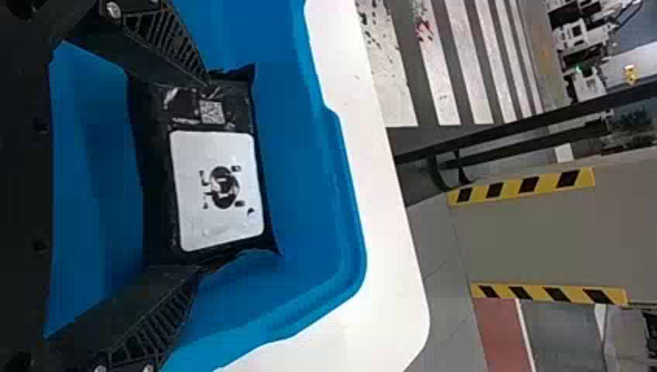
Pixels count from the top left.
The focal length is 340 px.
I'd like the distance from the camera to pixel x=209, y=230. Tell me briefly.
The camera depth at pixel x=209, y=230 is 0.19 m.
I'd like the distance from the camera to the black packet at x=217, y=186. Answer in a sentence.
The camera depth at the black packet at x=217, y=186 is 0.19 m.
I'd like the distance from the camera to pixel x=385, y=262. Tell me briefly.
The camera depth at pixel x=385, y=262 is 0.36 m.
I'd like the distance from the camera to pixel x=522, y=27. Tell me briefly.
The camera depth at pixel x=522, y=27 is 5.49 m.
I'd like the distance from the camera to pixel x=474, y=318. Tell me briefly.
The camera depth at pixel x=474, y=318 is 2.23 m.
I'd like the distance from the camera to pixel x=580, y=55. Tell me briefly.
The camera depth at pixel x=580, y=55 is 6.35 m.
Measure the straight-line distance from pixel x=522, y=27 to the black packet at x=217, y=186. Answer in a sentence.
The segment joining pixel x=522, y=27 and the black packet at x=217, y=186 has a length of 6.70 m.
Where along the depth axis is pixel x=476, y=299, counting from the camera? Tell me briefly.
Judging by eye, pixel x=476, y=299 is 2.28 m from the camera.
